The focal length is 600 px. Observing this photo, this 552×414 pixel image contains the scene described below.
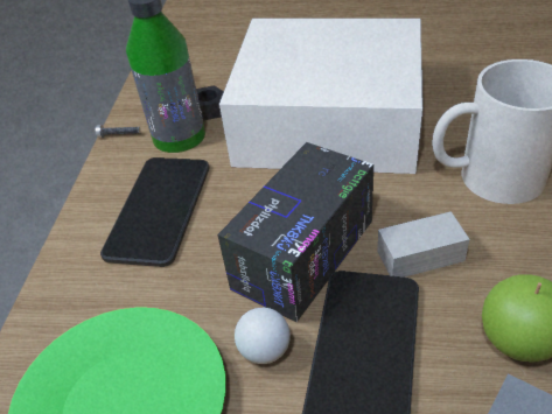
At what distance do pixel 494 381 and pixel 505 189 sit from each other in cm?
19.6

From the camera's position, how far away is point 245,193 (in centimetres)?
60.7

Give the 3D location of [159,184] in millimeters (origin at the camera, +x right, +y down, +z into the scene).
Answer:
(-120, -23, 616)

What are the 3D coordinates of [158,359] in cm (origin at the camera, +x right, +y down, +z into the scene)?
(-9.3, 12.1, 46.8)

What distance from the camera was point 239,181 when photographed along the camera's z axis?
0.621m

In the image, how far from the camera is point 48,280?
0.545 m

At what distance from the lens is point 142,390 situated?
45.0 cm

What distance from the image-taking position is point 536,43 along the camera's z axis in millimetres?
766

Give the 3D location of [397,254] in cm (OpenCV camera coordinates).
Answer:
(10.1, 4.0, 49.3)

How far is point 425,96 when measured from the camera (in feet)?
2.307

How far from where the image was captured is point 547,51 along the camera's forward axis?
0.750 metres

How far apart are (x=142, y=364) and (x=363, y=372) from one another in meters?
0.172

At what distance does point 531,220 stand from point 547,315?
161mm

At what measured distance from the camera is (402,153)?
590 mm

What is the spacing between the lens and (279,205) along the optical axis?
1.591ft
